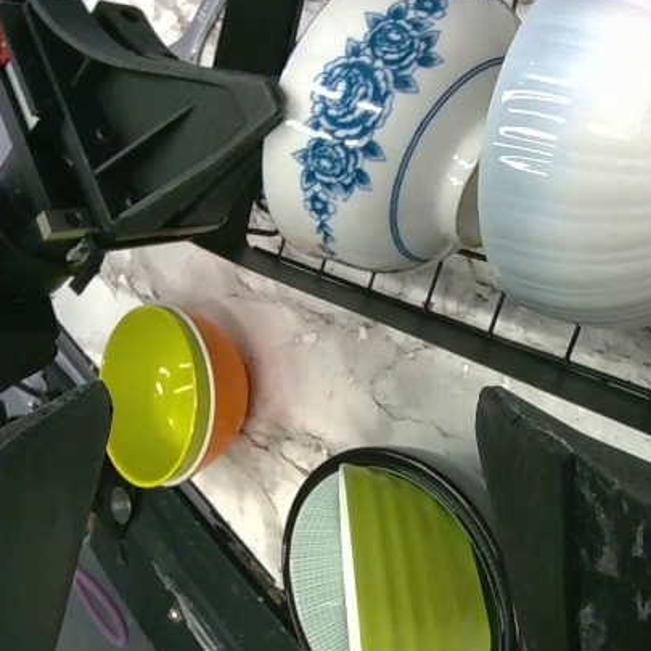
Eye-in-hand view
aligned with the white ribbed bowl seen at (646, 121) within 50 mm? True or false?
False.

